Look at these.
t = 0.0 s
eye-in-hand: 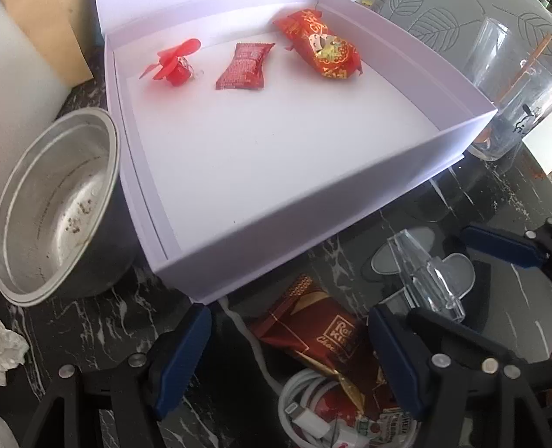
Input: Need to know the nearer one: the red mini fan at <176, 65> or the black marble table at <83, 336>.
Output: black marble table
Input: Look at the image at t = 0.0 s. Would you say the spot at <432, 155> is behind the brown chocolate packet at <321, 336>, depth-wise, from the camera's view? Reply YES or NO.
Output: YES
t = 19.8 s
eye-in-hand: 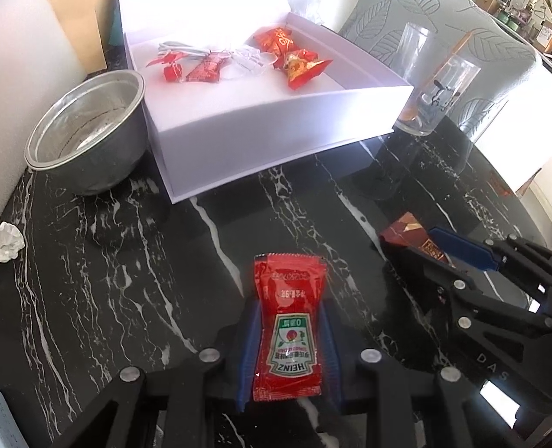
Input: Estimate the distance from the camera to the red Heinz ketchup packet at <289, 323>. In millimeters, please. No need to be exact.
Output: 116
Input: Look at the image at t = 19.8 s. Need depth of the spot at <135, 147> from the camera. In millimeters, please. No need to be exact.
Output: 152
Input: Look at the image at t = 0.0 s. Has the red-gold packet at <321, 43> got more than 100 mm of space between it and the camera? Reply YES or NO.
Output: YES
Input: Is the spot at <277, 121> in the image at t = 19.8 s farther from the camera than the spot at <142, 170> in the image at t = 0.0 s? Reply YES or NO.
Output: YES
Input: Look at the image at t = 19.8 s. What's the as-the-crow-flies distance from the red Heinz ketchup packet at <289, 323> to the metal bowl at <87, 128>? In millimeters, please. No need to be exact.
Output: 218
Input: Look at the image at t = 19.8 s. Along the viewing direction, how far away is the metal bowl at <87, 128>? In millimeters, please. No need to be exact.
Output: 174
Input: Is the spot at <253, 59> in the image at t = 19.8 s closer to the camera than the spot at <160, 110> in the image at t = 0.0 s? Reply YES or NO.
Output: NO
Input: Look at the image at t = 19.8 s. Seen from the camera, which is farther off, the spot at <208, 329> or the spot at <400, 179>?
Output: spot at <400, 179>
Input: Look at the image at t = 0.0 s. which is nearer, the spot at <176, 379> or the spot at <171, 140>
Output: spot at <176, 379>
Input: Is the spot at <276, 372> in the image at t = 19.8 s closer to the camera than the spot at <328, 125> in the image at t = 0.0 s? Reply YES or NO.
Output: YES
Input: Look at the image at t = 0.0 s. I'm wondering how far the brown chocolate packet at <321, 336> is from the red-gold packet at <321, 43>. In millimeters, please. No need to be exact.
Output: 207
